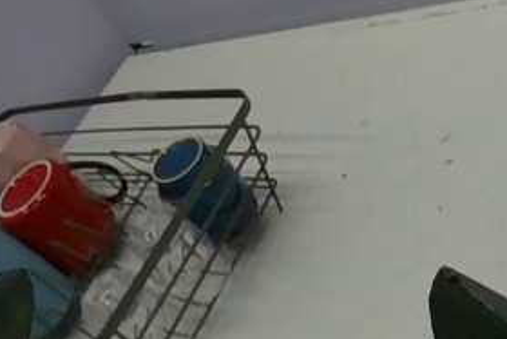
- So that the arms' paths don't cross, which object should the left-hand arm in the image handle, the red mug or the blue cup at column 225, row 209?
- The red mug.
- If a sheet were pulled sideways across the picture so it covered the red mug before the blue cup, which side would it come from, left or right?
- Left.
